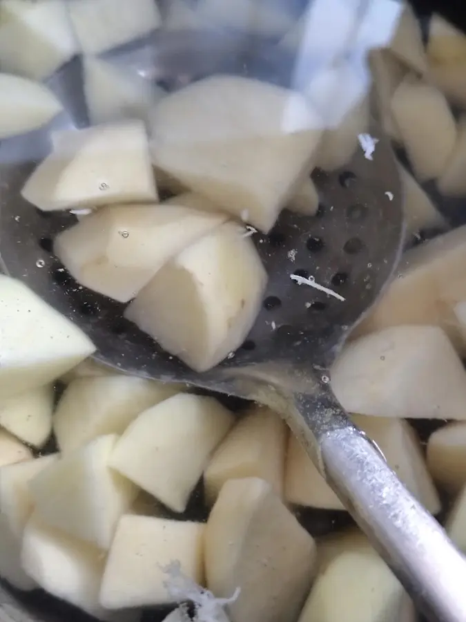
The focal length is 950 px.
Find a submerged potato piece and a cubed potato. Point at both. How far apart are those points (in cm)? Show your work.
Submerged potato piece: pixel (128, 244), depth ≈ 23.9 cm
Cubed potato: pixel (237, 143), depth ≈ 24.9 cm
Offset across the image ≈ 3.8 cm
Depth offset = 24.9 - 23.9 = 1.0 cm
Total distance = √(offset across the image² + depth offset²) = √(3.8² + 1.0²) = 3.9 cm
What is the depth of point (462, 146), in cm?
26.4
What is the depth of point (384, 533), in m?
0.19
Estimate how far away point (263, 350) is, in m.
0.24
